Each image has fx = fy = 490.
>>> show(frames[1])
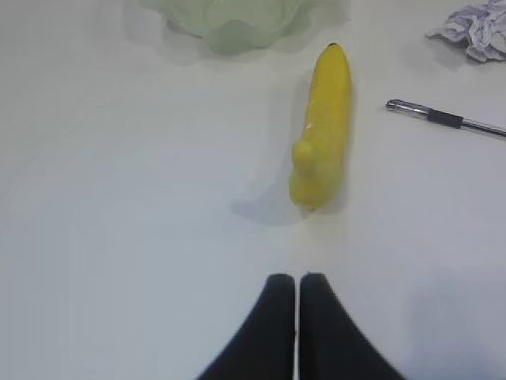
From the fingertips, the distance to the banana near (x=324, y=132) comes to 0.29 m.
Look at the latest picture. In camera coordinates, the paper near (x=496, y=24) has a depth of 0.46 m.
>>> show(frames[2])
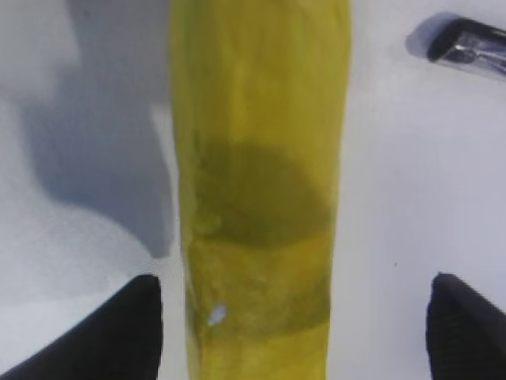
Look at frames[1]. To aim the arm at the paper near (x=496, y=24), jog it 0.19 m right and 0.04 m up.
